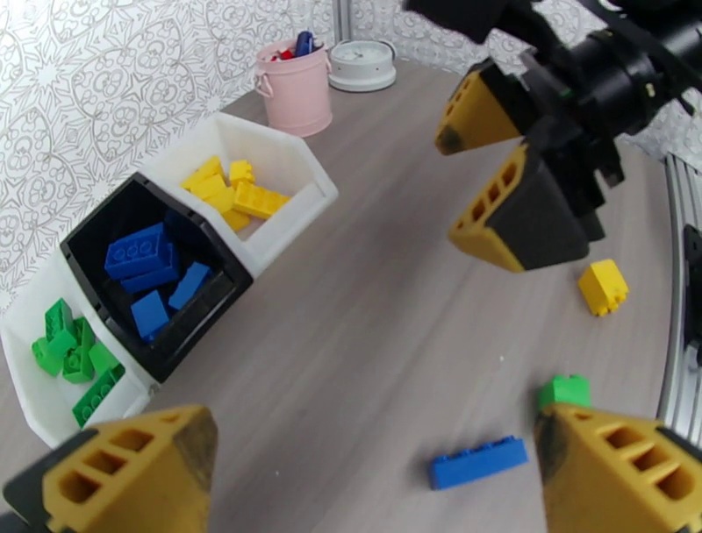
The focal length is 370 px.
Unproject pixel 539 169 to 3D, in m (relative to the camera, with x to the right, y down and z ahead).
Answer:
(0.065, -0.033, 0.127)

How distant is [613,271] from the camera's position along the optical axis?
0.936 feet

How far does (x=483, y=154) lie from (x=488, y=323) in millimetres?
235

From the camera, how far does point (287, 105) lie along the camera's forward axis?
0.428 m

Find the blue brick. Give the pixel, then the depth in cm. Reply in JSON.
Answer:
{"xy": [478, 462], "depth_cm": 20.0}

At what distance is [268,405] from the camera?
0.845 ft

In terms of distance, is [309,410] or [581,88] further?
[309,410]

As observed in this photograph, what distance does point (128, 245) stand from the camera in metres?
0.303

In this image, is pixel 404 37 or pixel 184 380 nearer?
pixel 184 380

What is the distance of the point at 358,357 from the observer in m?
0.283

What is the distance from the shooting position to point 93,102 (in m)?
0.355

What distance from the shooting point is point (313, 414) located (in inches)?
9.99

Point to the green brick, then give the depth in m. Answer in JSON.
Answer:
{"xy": [564, 390], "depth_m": 0.224}

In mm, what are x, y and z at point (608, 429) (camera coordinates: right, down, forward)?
(59, 43, 67)

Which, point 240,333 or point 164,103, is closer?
point 240,333

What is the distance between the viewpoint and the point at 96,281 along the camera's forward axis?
0.951 ft

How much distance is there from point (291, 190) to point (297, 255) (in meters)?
0.086

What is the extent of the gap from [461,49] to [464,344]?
58.6 cm

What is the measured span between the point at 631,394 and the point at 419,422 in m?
0.198
